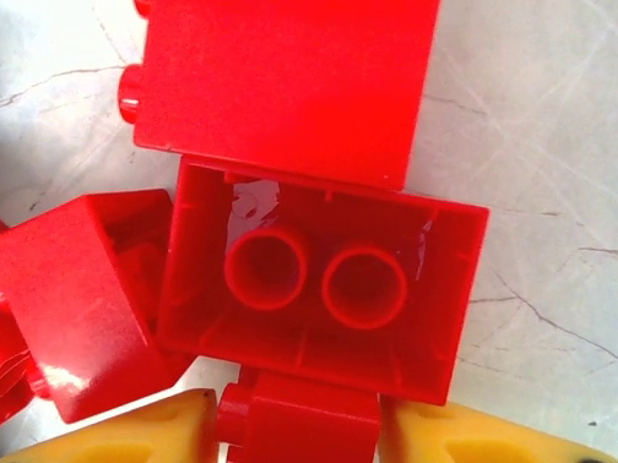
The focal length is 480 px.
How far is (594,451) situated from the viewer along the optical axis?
0.067 metres

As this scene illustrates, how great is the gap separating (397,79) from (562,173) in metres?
0.048

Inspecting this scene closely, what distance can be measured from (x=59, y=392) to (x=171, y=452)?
0.020 meters

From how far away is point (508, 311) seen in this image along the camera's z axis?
3.79 inches

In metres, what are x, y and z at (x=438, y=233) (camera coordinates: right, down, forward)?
(0.022, 0.000, 0.085)

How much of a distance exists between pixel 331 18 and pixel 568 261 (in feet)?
0.216

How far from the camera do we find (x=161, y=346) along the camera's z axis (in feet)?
0.234

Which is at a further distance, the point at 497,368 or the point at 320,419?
the point at 497,368

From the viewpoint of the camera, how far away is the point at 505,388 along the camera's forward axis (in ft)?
0.322

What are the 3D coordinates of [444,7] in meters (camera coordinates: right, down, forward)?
(0.025, -0.042, 0.091)

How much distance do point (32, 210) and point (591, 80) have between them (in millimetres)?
115

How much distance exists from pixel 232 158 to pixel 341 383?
0.038m

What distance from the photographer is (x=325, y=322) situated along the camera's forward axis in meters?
0.086

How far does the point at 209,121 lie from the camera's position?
0.065 m

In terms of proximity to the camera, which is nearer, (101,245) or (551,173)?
(101,245)

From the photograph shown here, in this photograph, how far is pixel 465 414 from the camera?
7.7 cm

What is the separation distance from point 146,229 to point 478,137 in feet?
0.211

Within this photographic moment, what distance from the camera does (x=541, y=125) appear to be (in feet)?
0.301

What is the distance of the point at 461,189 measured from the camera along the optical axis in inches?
3.71

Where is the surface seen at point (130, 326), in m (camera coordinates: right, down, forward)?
(-0.026, 0.014, 0.070)
